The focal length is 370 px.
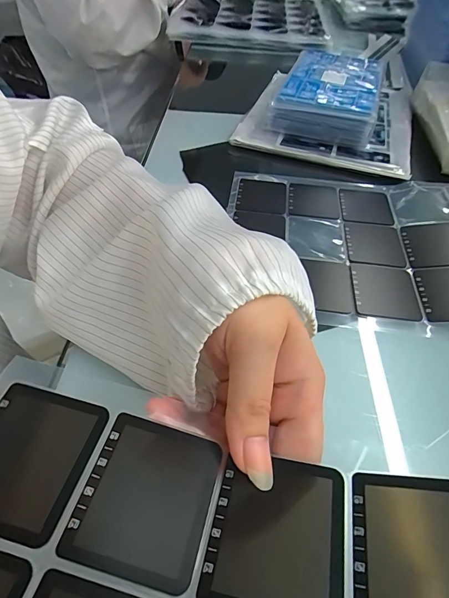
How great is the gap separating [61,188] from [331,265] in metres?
0.223

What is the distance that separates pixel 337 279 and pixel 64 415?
0.733ft

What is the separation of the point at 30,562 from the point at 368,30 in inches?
39.51

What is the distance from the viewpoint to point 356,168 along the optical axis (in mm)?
409

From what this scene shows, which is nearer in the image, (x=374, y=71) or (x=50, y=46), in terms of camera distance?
(x=374, y=71)

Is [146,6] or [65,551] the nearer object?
[65,551]

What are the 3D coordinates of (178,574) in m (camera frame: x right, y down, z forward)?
(-0.017, 0.100, 0.135)

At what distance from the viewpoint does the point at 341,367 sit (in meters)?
0.272

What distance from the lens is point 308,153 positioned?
417mm

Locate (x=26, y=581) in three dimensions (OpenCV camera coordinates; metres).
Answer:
(-0.068, 0.097, 0.128)

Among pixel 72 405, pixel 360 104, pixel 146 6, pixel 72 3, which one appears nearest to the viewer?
pixel 72 405

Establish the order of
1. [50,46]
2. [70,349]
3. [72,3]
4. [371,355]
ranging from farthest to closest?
[50,46] > [72,3] > [371,355] > [70,349]

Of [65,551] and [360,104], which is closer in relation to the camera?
[65,551]

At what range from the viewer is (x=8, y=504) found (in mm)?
141

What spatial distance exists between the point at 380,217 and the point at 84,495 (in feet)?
1.098

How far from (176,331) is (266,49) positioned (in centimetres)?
68.3

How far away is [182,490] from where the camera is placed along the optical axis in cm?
15.3

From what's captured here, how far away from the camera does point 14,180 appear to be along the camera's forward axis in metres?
0.253

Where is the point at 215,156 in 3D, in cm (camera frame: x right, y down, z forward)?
(-1.1, -17.7, 45.9)

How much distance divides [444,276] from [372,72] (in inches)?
12.40

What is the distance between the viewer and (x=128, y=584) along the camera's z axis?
0.130 meters

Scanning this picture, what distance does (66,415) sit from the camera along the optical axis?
6.56 inches

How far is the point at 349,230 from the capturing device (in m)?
0.346
